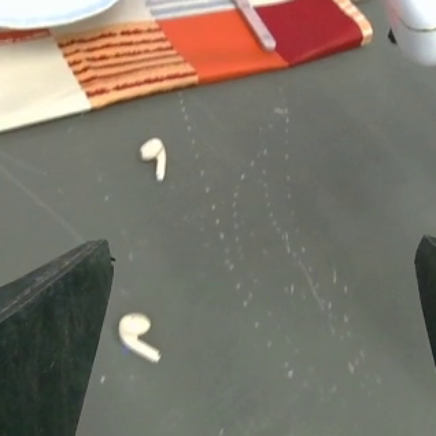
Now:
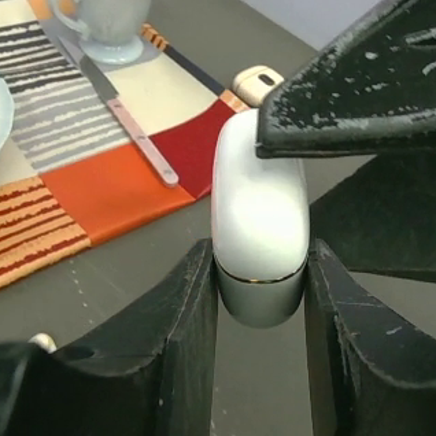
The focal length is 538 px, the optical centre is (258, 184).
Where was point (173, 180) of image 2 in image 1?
[271, 45]
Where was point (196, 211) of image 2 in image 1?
[287, 76]
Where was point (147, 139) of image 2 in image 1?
[251, 8]
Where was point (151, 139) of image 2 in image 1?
[255, 8]
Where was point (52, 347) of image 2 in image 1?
[163, 152]
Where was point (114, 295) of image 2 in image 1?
[214, 126]
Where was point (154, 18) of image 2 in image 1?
out of view
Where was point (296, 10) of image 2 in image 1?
out of view
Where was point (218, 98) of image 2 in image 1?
out of view
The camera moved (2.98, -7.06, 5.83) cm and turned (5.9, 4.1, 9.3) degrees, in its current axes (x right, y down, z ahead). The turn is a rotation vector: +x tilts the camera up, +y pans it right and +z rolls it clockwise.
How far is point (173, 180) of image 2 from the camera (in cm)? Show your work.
In image 1: (271, 45)
Lens distortion: small
With the camera's turn undone = (271, 45) rotated by (-5.9, -4.1, -9.3) degrees = (215, 105)
Disparity in y = 105 − 180 = -75 px
Pixels from centre = 105 − 184 = -79 px
Depth = (focal length × move down − pixels from centre × move ahead) ÷ disparity = (538 × (-7.06) − (-79) × 5.83) ÷ (-75) = (-3798.28 − (-460.57)) ÷ (-75) = -3337.71 ÷ (-75) = 44.5 cm
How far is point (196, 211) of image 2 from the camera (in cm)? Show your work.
In image 1: (287, 76)
Lens distortion: small
With the camera's turn undone = (287, 76) rotated by (-5.9, -4.1, -9.3) degrees = (235, 132)
Disparity in y = 132 − 211 = -79 px
Pixels from centre = 132 − 184 = -52 px
Depth = (focal length × move down − pixels from centre × move ahead) ÷ disparity = (538 × (-7.06) − (-52) × 5.83) ÷ (-79) = (-3798.28 − (-303.16)) ÷ (-79) = -3495.12 ÷ (-79) = 44.2 cm
